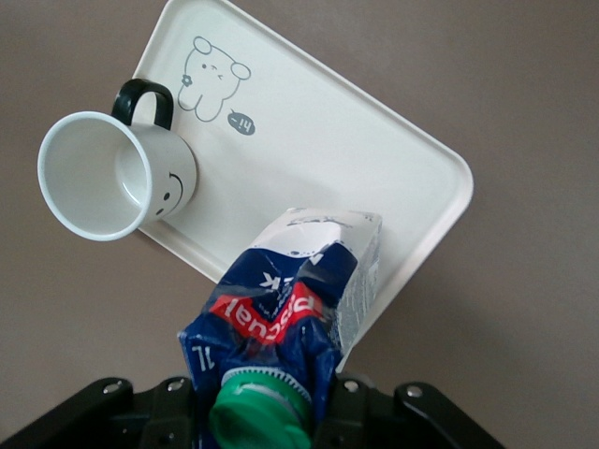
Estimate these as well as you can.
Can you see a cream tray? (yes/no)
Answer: Yes.
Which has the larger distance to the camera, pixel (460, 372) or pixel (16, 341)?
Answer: Pixel (16, 341).
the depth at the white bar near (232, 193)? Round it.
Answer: I can't answer that: there isn't a white bar in the photo.
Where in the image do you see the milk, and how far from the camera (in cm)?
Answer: (298, 298), 12cm
